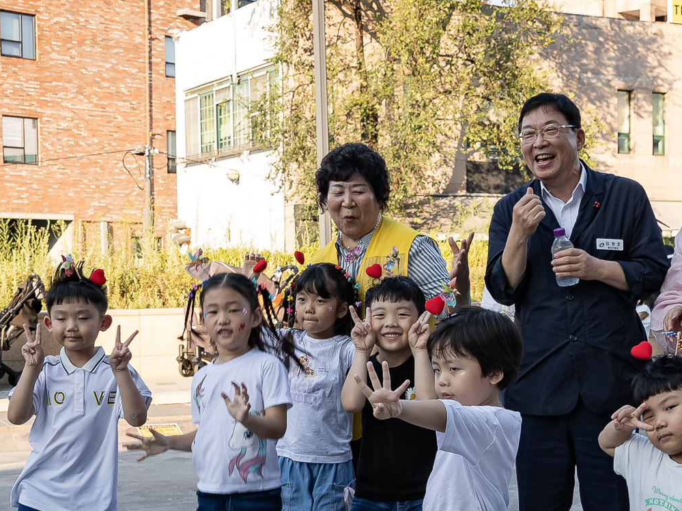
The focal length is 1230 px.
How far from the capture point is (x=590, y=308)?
14.7ft

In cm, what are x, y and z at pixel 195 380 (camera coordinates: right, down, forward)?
(-52, 45, 448)

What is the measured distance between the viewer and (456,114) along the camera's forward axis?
2830 cm

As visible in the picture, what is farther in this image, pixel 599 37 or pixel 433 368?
pixel 599 37

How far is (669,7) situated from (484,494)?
3736 centimetres

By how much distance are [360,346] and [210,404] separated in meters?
0.74

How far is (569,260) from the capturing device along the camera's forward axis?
4.05 meters

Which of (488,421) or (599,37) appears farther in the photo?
(599,37)

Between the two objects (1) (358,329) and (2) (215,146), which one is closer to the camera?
(1) (358,329)

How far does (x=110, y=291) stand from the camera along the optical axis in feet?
61.8

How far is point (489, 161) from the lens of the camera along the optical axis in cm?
2956

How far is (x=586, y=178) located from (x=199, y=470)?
1.81m

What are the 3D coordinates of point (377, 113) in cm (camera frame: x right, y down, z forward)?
(84, -317, 2812)

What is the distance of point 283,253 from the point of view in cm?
2517

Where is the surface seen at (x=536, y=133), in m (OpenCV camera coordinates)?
(0.70, -0.44, 4.42)

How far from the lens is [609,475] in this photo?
4.44m

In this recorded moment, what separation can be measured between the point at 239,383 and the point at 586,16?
29673mm

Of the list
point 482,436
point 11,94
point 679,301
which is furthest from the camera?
point 11,94

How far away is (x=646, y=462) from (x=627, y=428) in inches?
6.2

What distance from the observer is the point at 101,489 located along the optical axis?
451 cm

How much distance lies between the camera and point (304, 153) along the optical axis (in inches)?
1093

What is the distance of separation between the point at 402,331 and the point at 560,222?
0.99 metres

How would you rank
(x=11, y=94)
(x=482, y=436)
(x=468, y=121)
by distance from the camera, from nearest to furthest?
(x=482, y=436) < (x=468, y=121) < (x=11, y=94)
